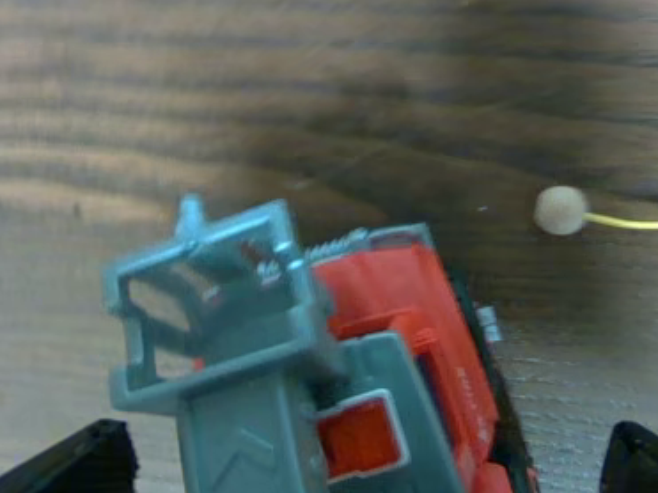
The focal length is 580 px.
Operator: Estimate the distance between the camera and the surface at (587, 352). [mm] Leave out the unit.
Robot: 137
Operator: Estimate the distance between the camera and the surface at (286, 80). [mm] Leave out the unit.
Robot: 159
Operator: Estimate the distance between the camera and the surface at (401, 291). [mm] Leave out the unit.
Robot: 105
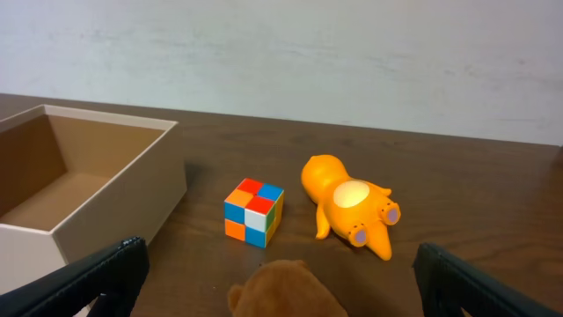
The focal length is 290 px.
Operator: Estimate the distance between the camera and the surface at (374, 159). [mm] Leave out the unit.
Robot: 494
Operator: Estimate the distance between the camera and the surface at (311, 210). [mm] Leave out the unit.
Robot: 373
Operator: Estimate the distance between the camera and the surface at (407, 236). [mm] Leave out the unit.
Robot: 342
